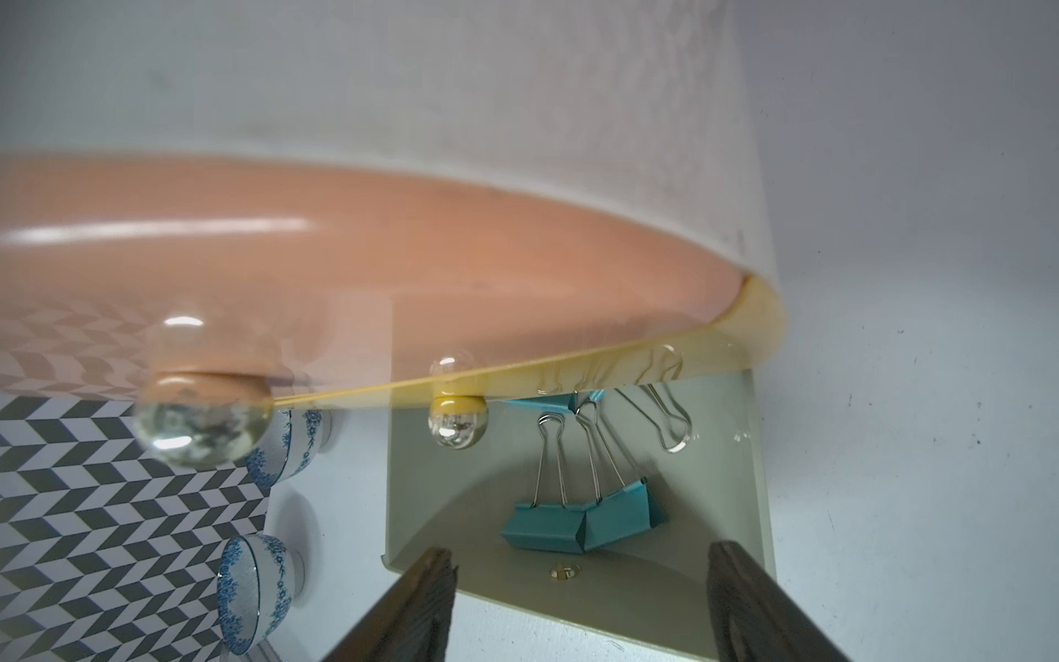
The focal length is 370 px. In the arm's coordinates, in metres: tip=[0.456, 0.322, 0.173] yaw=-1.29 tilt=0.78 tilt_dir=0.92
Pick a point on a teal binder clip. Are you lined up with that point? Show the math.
Teal binder clip: at (546, 527)
Going straight down, the gripper lands at: (678, 465)
Error right in the picture ~ -0.072 m
Error up in the picture ~ -0.036 m
Picture right, in the arm's axes = (cos(yaw), sin(yaw)) = (cos(-1.29), sin(-1.29)) = (0.277, -0.961)
Picture up, in the arm's axes = (-sin(yaw), cos(yaw)) = (0.961, 0.277)
Move = error right * picture right + error up * picture up = -0.072 * (0.277, -0.961) + (-0.036) * (0.961, 0.277) = (-0.055, 0.059) m
Target = tip + move = (0.456, 0.322) + (-0.055, 0.059) = (0.401, 0.381) m
Distance to move = sqrt((-0.055)**2 + 0.059**2) = 0.081 m
Lined up (within 0.02 m)? 0.081 >= 0.02, so no
